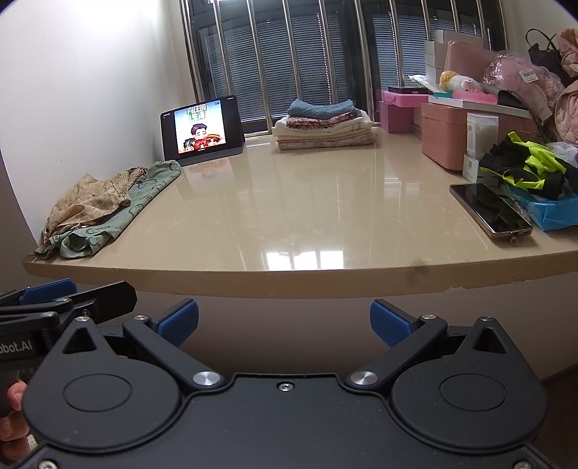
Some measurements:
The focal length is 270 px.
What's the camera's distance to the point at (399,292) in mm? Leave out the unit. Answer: 264
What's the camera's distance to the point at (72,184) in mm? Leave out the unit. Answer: 511
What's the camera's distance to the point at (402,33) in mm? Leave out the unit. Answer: 704
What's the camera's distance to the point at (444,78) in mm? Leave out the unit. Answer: 467
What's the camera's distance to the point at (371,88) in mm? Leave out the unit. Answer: 847
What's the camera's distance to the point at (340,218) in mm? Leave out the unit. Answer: 358
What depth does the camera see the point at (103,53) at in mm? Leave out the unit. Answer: 531
